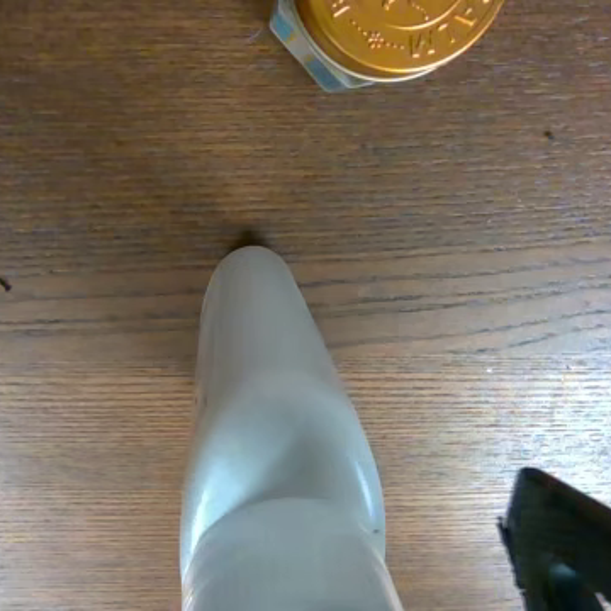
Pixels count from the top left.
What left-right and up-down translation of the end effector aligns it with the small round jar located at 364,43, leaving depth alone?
1 inch to the right, 3 inches up.
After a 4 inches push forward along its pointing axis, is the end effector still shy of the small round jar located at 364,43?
No.
